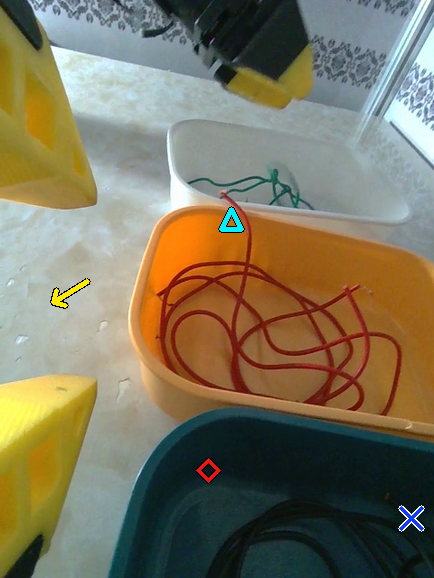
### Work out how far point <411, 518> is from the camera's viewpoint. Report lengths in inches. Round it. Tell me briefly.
Point <411, 518> sits about 8in away.

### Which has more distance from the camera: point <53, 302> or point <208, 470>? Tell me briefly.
Point <53, 302> is deeper.

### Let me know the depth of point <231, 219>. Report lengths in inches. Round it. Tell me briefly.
Roughly 11in.

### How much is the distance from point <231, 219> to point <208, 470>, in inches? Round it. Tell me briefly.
Roughly 7in in a straight line.

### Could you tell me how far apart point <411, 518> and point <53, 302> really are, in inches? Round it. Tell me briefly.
They're about 11in apart.

